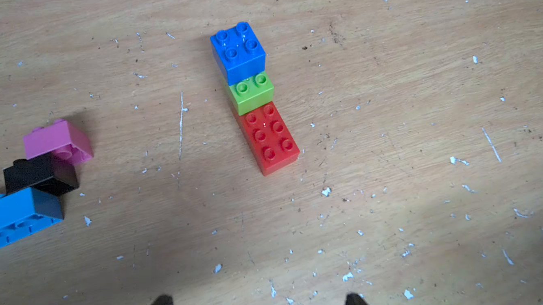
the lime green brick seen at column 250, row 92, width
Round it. Approx. 2 cm.
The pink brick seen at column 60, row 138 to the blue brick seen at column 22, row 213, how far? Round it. Approx. 5 cm.
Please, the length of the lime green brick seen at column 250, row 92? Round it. Approx. 3 cm.
